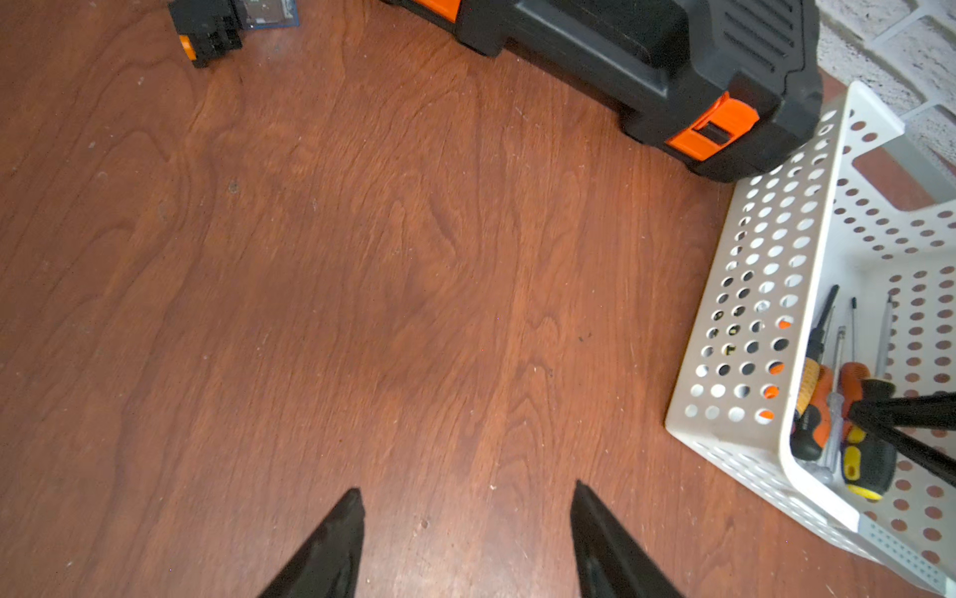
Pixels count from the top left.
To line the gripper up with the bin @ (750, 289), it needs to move 20.4 centimetres right.
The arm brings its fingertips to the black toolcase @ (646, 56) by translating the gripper 13.6 centimetres right, 13.1 centimetres up and 24.2 centimetres forward.
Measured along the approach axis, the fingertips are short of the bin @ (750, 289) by 15.8 centimetres.
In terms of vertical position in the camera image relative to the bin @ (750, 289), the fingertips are further down.
